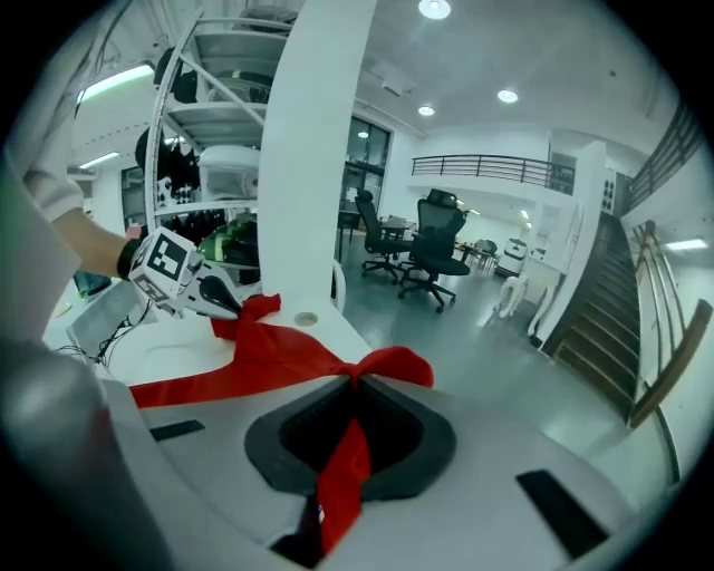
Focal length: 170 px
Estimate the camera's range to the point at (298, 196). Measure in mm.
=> Approx. 454 mm.
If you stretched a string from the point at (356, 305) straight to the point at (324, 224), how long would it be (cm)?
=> Approx. 104.1 cm.
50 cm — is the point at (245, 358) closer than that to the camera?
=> Yes.
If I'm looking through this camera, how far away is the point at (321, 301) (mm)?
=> Approx. 485 mm.
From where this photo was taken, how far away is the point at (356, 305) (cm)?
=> Approx. 150.6 cm.
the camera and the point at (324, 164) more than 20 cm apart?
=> Yes.
